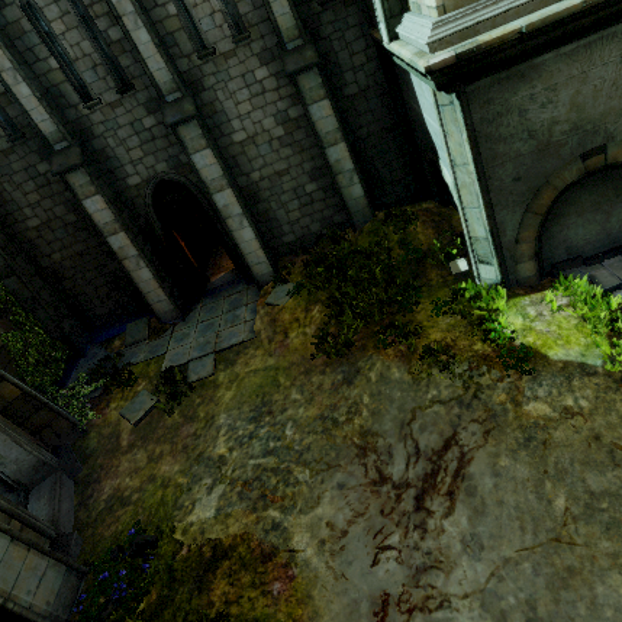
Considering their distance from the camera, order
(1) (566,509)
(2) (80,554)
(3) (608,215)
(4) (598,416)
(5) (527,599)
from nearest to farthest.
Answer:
1. (5) (527,599)
2. (1) (566,509)
3. (4) (598,416)
4. (3) (608,215)
5. (2) (80,554)

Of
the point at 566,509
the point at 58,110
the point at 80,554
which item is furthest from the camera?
the point at 58,110

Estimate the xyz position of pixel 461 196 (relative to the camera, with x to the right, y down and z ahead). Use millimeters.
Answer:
(2813, -2152, 8290)

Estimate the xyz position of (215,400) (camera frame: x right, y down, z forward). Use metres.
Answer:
(-2.21, 2.03, 11.37)

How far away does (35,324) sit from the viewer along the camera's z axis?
14.1 metres

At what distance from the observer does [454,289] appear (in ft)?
31.3

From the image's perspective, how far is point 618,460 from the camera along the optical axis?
666 centimetres

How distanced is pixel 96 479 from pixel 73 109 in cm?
897

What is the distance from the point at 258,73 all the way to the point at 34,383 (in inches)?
404

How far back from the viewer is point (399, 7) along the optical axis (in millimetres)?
8138

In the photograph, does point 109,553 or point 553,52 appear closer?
point 553,52

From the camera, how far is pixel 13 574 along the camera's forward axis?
26.4 feet

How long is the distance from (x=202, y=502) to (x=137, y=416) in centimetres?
343

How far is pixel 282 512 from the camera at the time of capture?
832 centimetres

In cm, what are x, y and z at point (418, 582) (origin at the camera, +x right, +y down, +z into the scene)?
(148, 362, 670)

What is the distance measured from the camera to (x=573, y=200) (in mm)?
8641

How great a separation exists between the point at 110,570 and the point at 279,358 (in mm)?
4951

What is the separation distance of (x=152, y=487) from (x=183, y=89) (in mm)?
9041

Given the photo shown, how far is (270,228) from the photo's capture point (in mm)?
13616

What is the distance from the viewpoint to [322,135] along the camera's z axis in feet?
37.4

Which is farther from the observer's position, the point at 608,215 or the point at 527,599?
the point at 608,215

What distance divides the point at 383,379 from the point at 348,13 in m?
8.64

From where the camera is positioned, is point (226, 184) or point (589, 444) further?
point (226, 184)
